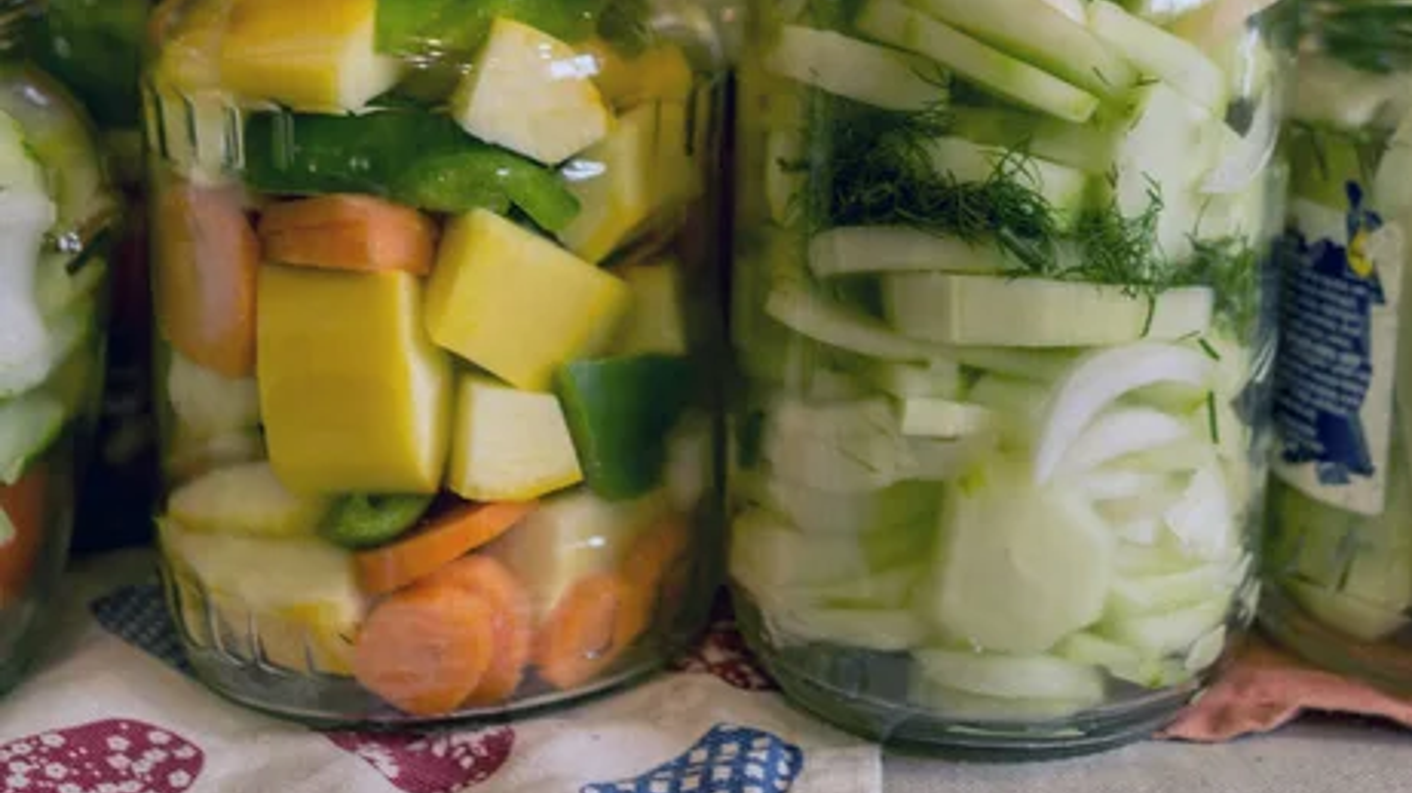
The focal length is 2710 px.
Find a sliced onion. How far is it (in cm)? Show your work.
Pixel: (1107, 390)
Edges: (1036, 445), (1183, 347)
Size in pixels = sqrt((1183 - 1036)^2 + (445 - 347)^2) = 177 px
Real size ≈ 2.9 cm
Depth = focal length * real size / size in pixels = 2710 * 2.9 / 177 = 44.4 cm
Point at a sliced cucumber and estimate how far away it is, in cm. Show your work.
Pixel: (1039, 310)
Edges: (883, 301), (1211, 316)
Size in pixels = sqrt((1211 - 883)^2 + (316 - 301)^2) = 328 px
Real size ≈ 5.3 cm
Depth = focal length * real size / size in pixels = 2710 * 5.3 / 328 = 43.8 cm
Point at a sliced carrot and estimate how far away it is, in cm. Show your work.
Pixel: (206, 277)
Edges: (188, 185), (222, 375)
Size in pixels = sqrt((222 - 188)^2 + (375 - 185)^2) = 193 px
Real size ≈ 3.2 cm
Depth = focal length * real size / size in pixels = 2710 * 3.2 / 193 = 44.9 cm
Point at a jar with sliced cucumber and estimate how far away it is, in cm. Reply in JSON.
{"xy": [1006, 212], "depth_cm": 43.4}
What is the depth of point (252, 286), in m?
0.449
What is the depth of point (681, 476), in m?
0.483
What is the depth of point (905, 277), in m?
0.441
